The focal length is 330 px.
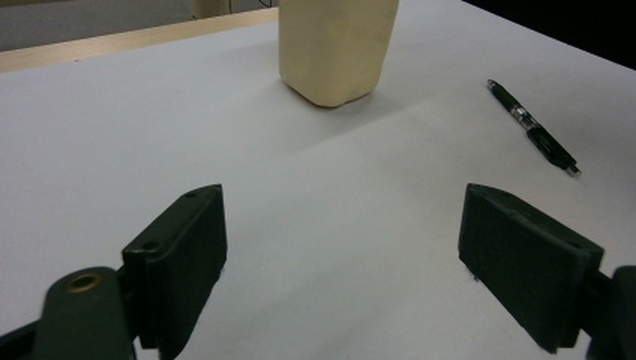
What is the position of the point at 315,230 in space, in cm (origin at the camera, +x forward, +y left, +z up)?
(22.2, 0.2, -3.4)

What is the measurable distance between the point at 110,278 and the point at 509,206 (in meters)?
0.092

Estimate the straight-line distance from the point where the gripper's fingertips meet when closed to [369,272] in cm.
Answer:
10.6

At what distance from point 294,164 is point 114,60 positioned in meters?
0.239

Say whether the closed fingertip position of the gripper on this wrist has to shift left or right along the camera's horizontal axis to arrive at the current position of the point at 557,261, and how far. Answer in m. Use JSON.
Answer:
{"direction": "right", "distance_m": 0.041}

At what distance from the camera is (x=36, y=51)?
377 millimetres

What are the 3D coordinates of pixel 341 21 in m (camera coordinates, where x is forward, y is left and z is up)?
(0.247, -0.018, 0.121)

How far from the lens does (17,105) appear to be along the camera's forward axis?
0.278m

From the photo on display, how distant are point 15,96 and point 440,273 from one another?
379 millimetres

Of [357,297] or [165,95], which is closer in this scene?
[357,297]

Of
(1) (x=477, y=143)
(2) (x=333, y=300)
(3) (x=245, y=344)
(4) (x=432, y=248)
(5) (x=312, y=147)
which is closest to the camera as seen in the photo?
(3) (x=245, y=344)

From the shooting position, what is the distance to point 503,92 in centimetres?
35.3

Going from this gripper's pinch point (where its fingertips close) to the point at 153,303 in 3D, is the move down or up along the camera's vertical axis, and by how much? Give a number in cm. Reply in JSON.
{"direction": "down", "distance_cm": 1.8}

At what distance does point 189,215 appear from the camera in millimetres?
79

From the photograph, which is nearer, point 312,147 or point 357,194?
point 357,194

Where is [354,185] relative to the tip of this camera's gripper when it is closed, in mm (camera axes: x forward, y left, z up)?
(140, -19, 4)

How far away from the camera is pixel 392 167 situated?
271 millimetres

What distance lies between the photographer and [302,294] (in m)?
0.190

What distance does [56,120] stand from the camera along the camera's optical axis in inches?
10.66

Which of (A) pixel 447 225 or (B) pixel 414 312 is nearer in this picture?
(B) pixel 414 312

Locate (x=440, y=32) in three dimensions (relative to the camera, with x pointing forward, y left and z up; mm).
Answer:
(477, -180, 218)

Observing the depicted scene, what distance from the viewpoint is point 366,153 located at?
280mm

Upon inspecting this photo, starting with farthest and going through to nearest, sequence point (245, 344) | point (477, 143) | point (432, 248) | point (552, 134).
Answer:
point (552, 134) → point (477, 143) → point (432, 248) → point (245, 344)

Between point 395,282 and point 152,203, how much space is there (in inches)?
6.71

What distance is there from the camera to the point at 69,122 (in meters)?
0.272

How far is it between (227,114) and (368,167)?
0.137m

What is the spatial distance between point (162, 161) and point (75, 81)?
0.150 meters
